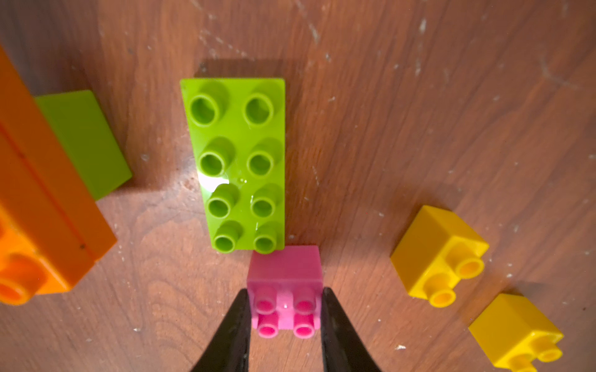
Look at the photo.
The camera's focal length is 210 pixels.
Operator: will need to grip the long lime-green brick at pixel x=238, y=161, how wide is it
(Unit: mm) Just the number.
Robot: 28
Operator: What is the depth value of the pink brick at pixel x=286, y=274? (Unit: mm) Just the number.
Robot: 86
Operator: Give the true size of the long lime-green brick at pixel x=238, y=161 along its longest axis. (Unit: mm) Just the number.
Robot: 57
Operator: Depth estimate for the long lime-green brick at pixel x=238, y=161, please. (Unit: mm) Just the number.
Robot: 70
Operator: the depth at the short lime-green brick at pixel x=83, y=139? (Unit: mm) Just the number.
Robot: 68
